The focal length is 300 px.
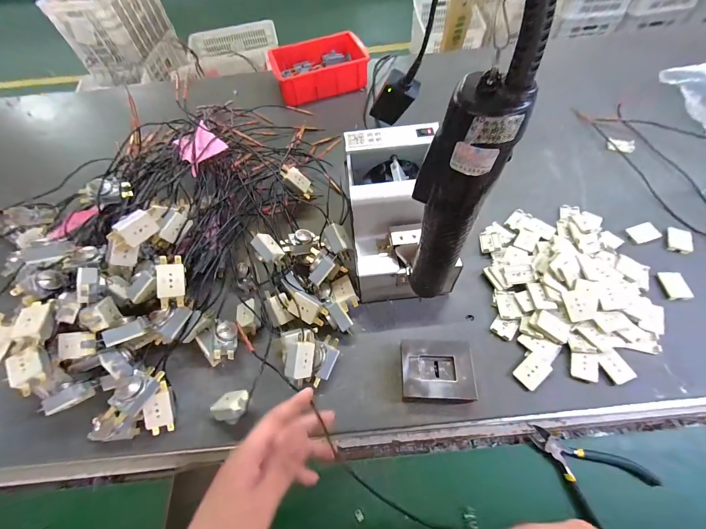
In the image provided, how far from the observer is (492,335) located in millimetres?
384

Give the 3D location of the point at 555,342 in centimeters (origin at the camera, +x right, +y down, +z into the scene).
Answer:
(24.2, 9.4, 36.1)

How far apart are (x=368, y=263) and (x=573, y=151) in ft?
1.482

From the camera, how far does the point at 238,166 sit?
47.7 centimetres

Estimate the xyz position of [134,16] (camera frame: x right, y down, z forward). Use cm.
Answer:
(-115.3, -131.1, 159.6)

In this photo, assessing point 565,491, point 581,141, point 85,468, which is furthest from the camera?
point 581,141

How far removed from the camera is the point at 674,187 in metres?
0.466

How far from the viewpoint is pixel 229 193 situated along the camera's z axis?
1.483 feet

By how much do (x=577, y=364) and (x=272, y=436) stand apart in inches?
13.73

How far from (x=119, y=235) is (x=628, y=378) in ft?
1.980

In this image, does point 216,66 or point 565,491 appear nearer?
point 565,491

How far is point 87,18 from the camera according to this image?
4.928ft

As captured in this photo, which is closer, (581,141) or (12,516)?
(12,516)

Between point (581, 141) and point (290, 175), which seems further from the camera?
point (581, 141)

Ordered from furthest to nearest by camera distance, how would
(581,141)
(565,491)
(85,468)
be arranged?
(581,141)
(85,468)
(565,491)

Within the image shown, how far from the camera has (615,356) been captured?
0.352 metres

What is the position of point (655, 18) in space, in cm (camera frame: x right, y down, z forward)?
(147.0, -119.3, 146.5)

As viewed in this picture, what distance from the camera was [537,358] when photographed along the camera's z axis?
1.175 feet

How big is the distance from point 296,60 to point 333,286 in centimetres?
58.1

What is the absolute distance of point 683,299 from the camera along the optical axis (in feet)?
1.245

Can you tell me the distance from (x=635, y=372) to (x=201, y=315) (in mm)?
513

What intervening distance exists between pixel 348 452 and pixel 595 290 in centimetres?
36.0

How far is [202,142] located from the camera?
1.468 ft
